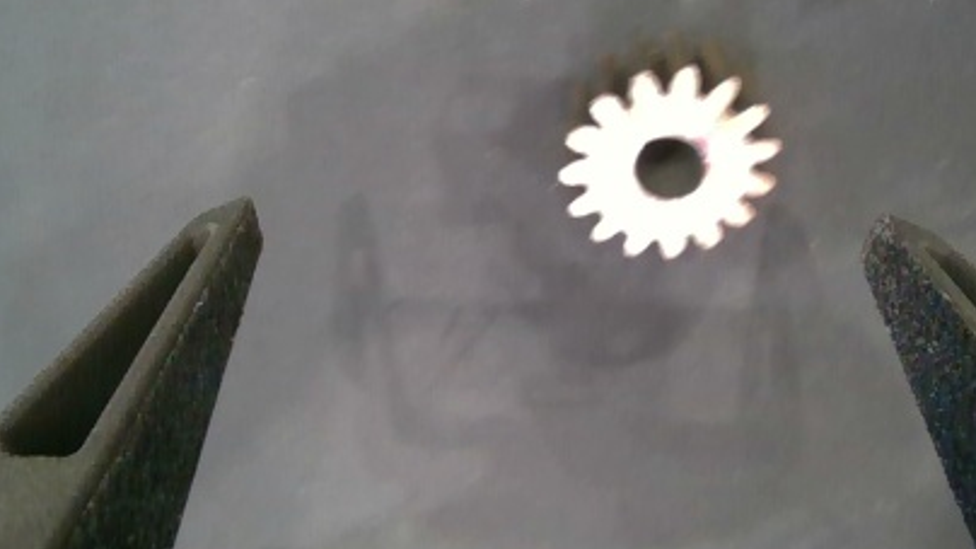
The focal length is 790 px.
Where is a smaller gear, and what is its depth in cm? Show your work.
Position in the image: (670, 165)
Edge pixels: (575, 216), (767, 108)
Apparent span = √((767 - 575)² + (216 - 108)²) = 220 px
Real span ≈ 4.3 cm
Distance = focal length · real span / apparent span = 790 · 4.3 / 220 = 15.4 cm
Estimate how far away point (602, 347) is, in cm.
21.3
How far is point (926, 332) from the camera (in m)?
0.108
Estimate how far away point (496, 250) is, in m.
0.198
